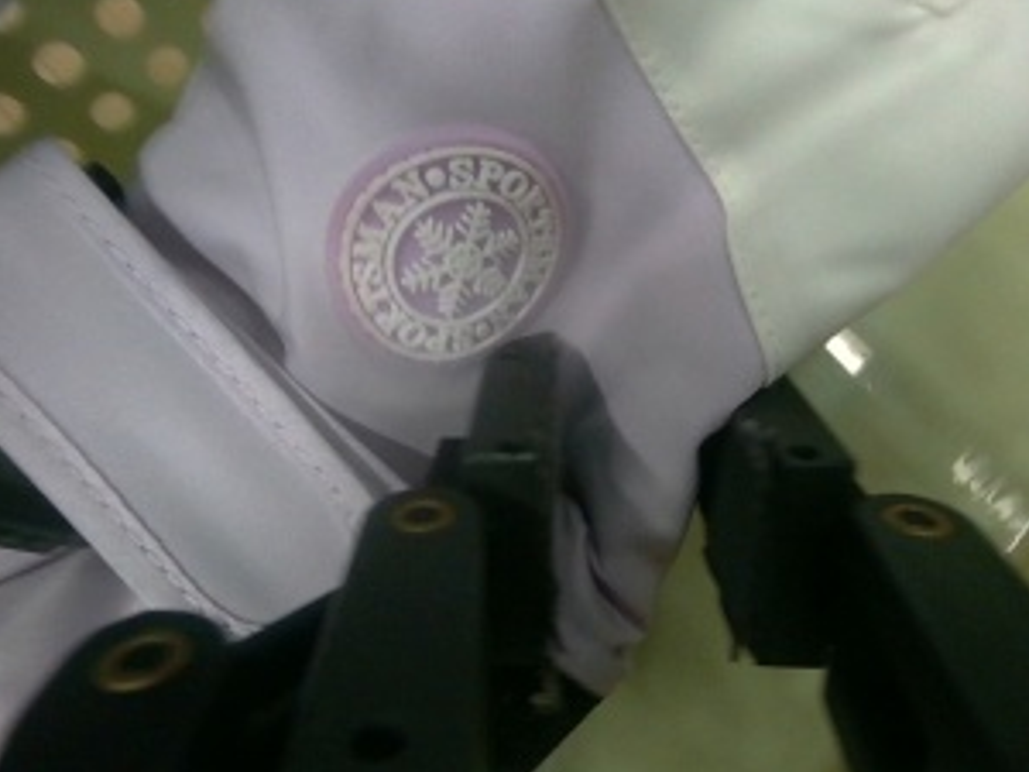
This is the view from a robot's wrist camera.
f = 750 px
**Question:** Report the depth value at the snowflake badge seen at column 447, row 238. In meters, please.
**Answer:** About 0.083 m from the camera.

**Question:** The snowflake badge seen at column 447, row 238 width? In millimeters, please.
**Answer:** 25 mm

